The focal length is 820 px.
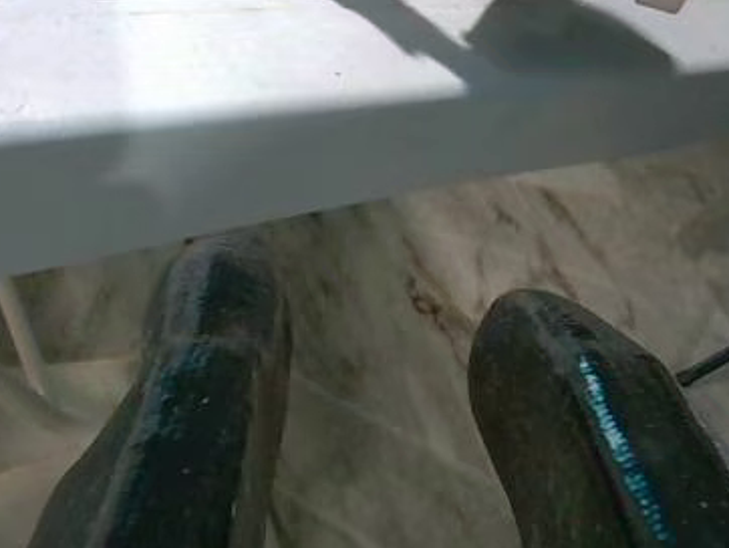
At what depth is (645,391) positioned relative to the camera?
0.073m

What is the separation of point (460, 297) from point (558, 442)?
1.093 m

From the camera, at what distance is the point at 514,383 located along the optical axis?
0.089 metres

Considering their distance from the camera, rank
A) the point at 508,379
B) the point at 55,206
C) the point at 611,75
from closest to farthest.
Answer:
the point at 508,379
the point at 55,206
the point at 611,75

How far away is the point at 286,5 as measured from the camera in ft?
0.630

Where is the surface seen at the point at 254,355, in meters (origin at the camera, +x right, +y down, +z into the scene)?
(-0.010, 0.008, 0.076)

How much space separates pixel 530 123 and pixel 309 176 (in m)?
0.066

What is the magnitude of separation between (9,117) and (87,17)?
3.5 cm

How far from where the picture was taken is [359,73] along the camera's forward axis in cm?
18.3

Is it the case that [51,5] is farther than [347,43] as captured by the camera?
No

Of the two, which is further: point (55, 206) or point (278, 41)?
point (278, 41)

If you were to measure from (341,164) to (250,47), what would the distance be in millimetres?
33

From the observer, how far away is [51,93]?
0.147 m

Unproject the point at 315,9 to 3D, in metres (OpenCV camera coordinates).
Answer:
(-0.012, -0.063, 0.194)

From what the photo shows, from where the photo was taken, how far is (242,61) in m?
0.176

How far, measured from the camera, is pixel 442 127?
0.641 ft

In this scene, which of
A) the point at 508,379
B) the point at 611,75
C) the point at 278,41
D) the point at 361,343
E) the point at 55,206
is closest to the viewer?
the point at 508,379

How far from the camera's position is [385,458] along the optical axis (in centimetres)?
97.6

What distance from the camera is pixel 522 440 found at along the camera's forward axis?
8.6cm

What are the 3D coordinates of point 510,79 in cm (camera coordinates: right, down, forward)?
(3.5, -4.7, 19.9)

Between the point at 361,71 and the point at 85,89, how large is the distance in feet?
0.203

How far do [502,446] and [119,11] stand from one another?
12.6cm
